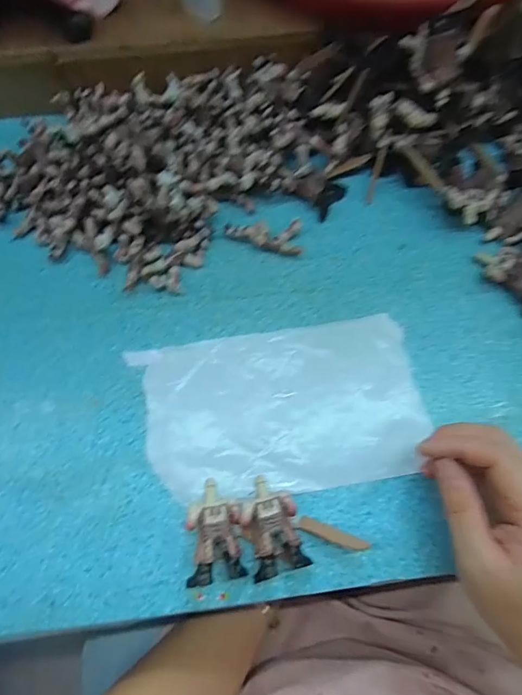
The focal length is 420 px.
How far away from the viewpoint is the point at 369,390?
309 mm

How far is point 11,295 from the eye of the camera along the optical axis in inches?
13.10

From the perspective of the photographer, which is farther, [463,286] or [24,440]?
[463,286]

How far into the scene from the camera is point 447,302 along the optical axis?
0.335m

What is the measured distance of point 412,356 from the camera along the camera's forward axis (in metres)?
0.319

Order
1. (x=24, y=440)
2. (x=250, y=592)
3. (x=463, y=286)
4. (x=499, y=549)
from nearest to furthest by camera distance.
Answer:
(x=499, y=549), (x=250, y=592), (x=24, y=440), (x=463, y=286)

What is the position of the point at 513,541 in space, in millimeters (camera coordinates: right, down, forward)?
(134, 103, 225)

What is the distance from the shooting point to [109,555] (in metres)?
0.271

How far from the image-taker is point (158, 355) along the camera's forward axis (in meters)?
0.319

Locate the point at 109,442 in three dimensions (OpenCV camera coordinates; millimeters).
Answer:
(-106, 66, 296)

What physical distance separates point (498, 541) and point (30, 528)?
0.939ft

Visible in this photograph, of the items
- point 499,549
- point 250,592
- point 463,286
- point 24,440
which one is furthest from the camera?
point 463,286

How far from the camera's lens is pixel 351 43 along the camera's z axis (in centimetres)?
35.2

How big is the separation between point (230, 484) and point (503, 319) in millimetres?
244

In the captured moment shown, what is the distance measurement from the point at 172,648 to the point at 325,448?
7.25 inches

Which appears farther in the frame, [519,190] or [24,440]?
[519,190]

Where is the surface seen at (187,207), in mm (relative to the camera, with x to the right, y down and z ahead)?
(-56, -106, 320)

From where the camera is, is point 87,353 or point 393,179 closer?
point 87,353

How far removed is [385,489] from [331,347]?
10.7cm

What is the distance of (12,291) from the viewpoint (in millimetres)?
334

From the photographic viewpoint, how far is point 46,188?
13.20 inches

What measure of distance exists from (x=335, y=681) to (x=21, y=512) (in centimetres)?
25.3

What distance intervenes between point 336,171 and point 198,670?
0.401m
